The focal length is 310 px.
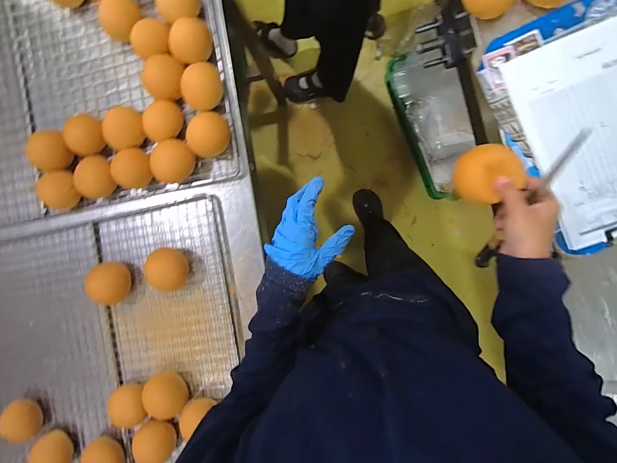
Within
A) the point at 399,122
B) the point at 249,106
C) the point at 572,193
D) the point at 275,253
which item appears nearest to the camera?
the point at 275,253

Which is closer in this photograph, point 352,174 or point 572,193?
point 572,193

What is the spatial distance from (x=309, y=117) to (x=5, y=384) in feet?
4.32

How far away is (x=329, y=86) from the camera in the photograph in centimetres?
119.2

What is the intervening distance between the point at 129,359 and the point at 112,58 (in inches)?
23.73

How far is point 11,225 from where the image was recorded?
653 mm

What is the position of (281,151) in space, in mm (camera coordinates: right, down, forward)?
(-127, -373, 1437)

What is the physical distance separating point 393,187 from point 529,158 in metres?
0.92

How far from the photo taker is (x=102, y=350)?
2.022 ft

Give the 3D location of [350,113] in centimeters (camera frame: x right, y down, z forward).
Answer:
(18.7, -52.1, 135.4)

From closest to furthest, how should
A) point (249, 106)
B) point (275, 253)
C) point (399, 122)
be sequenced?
point (275, 253), point (399, 122), point (249, 106)

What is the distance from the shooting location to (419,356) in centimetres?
30.7

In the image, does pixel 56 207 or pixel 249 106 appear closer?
pixel 56 207

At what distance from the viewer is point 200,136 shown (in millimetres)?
555

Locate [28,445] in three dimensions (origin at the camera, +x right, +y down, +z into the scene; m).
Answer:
(-0.561, 0.429, 0.618)

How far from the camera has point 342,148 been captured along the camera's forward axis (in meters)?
1.40

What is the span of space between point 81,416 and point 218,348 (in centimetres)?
32.2

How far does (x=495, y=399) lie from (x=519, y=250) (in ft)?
0.59

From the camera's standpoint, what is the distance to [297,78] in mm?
1360

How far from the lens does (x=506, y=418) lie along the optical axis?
9.20 inches

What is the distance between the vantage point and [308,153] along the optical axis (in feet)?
4.67

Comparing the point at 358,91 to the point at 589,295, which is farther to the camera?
the point at 358,91

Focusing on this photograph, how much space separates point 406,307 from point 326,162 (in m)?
1.05
